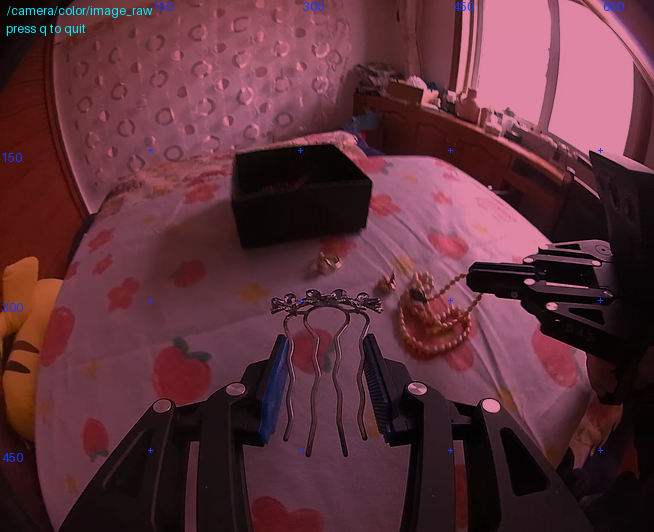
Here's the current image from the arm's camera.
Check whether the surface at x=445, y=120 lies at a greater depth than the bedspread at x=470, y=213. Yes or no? yes
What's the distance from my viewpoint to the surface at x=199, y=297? 191 mm
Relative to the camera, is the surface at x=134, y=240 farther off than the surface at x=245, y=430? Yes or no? yes
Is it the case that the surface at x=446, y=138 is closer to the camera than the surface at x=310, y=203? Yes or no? no
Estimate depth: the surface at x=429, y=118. 1286 mm
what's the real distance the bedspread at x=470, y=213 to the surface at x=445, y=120 1357 mm
